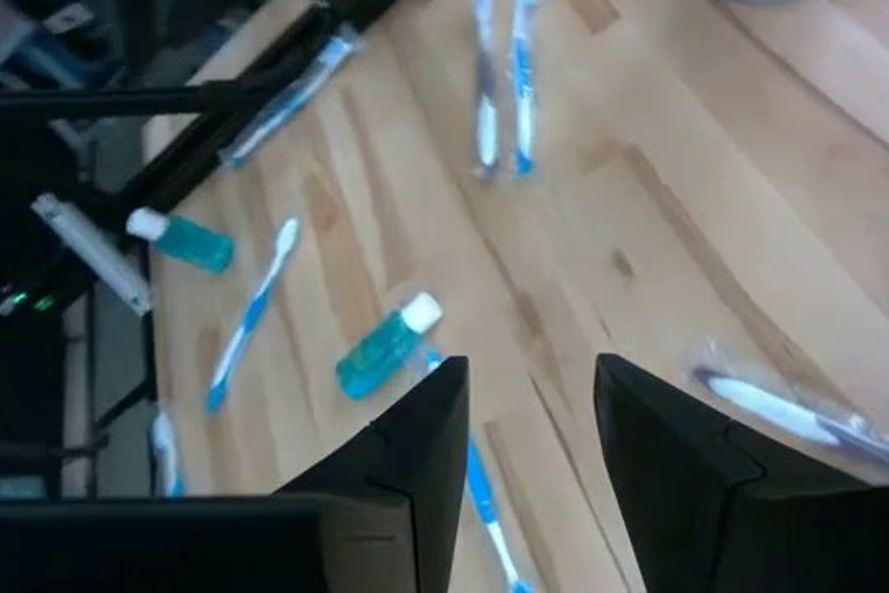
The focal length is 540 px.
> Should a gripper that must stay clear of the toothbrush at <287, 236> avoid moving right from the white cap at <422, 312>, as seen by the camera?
No
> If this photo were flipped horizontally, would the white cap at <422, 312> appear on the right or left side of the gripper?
Right
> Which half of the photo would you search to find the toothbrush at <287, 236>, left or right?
Left
